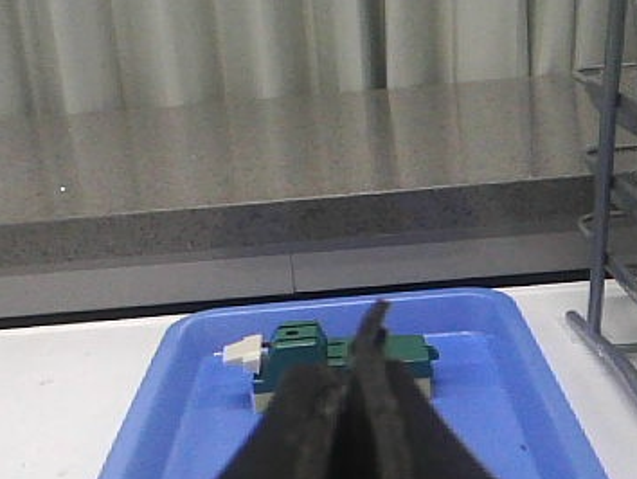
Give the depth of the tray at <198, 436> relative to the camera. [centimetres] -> 55.9 centimetres
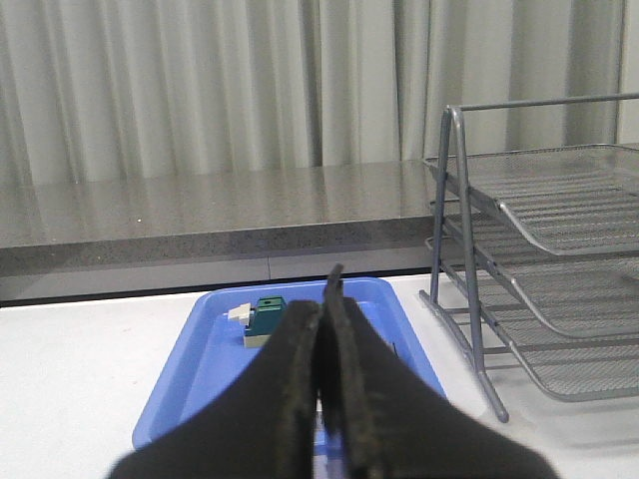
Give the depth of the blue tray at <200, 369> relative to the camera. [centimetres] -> 53.0 centimetres
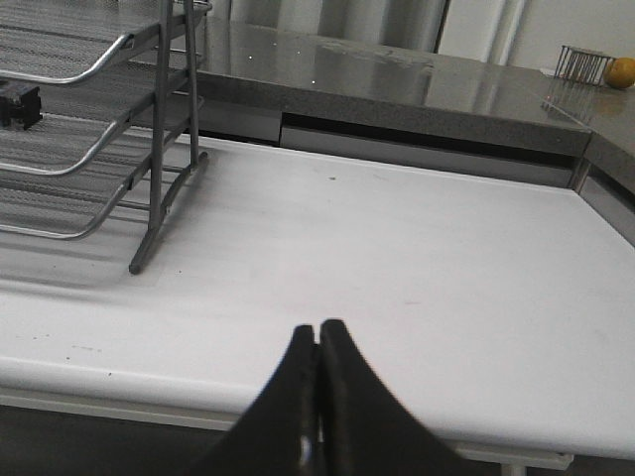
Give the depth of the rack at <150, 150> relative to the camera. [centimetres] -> 47.3 centimetres
